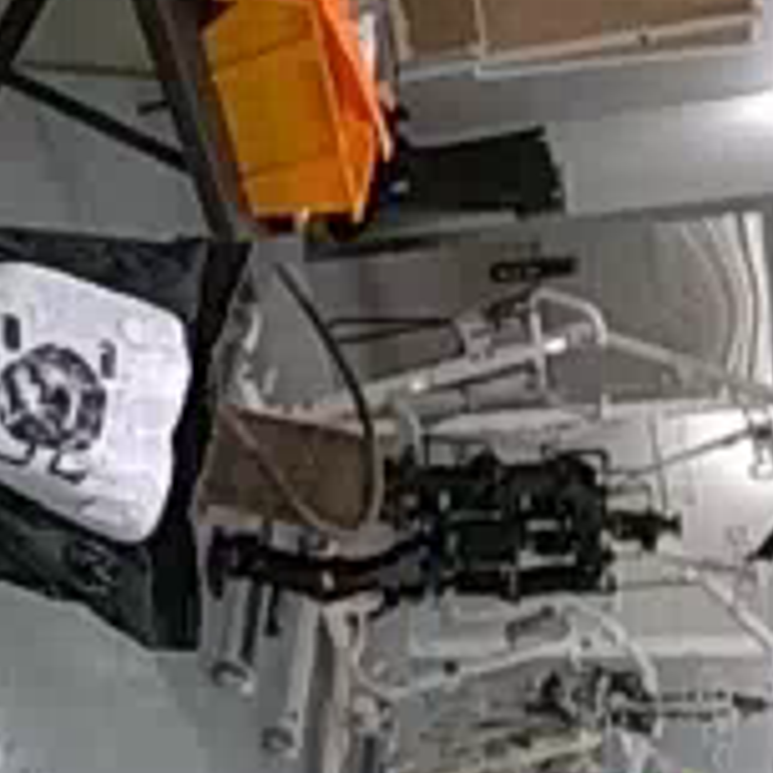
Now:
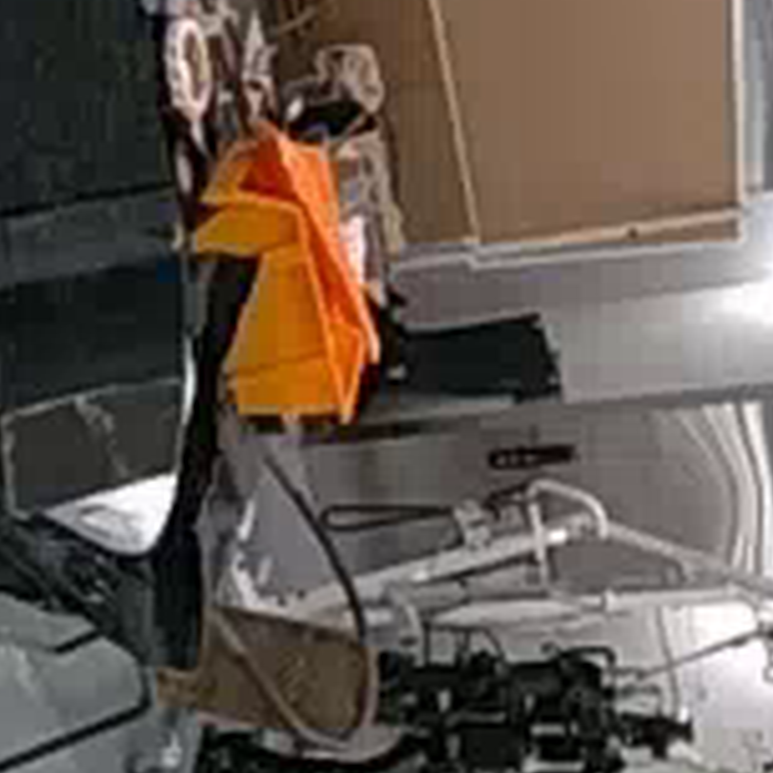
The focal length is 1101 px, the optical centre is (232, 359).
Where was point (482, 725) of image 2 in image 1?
[480, 522]
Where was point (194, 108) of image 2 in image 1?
out of view
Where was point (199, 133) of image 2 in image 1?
out of view
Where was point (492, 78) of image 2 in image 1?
out of view
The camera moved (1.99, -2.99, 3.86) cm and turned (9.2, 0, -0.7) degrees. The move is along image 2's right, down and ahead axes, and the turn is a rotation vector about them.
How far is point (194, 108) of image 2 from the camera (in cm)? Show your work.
In image 1: out of view, so can't triangulate
Depth by eye ~ 136.0 cm
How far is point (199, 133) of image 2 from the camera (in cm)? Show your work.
In image 1: out of view, so can't triangulate
Depth by eye ~ 138.8 cm
